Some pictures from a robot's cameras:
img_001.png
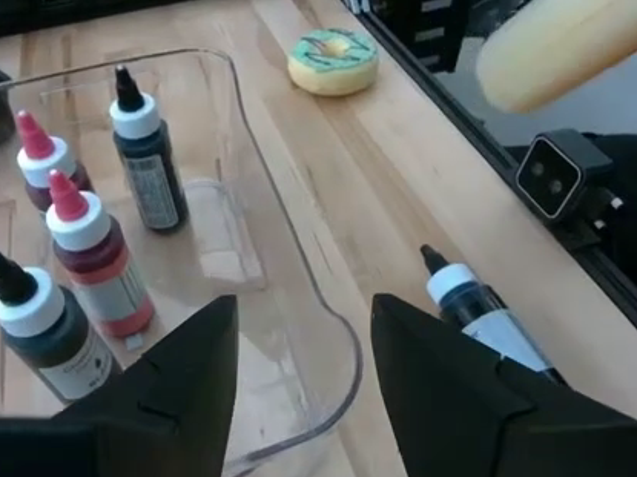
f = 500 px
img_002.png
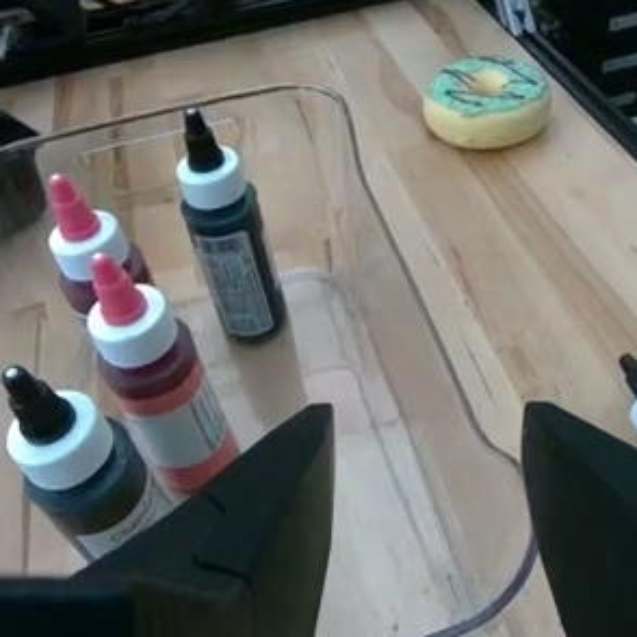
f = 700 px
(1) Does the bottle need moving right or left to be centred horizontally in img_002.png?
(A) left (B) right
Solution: B
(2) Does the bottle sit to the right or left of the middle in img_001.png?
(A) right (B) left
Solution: B
